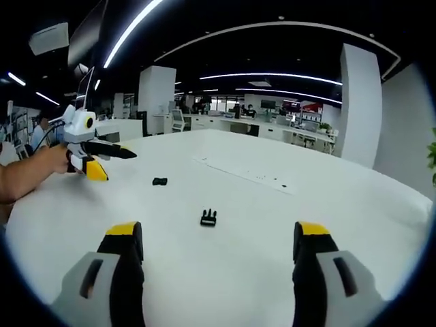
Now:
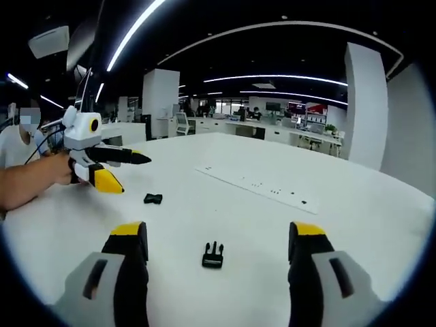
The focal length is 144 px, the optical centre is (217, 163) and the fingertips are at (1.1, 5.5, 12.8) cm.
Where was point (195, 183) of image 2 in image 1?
[192, 171]
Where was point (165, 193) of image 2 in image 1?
[169, 178]
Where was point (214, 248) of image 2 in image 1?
[210, 213]
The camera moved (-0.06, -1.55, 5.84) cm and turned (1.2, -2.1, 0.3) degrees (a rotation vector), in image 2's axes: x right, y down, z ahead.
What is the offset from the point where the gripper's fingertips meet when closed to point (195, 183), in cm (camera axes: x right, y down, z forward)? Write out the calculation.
In image 1: (192, 171)
Lens distortion: small
Without the rotation = (192, 171) rotated by (-1.2, 2.1, -0.3) degrees = (197, 174)
Parallax in y = 174 − 183 = -9 px, too small to triangulate
Depth ≈ 28.3 cm
Right of the camera ≈ -4.5 cm
Down from the camera ≈ 4.0 cm
Offset = (right, down, depth) − fingertips = (-4.5, 4.0, 28.3) − (1.1, 5.5, 12.8) = (-5.6, -1.5, 15.5) cm
Between the fingers? no
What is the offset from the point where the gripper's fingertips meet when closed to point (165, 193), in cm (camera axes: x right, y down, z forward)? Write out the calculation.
In image 1: (169, 178)
Lens distortion: too large to triangulate
Depth ≈ 24.0 cm
Right of the camera ≈ -9.2 cm
Down from the camera ≈ 5.4 cm
Offset = (right, down, depth) − fingertips = (-9.2, 5.4, 24.0) − (1.1, 5.5, 12.8) = (-10.3, -0.1, 11.2) cm
Between the fingers? no
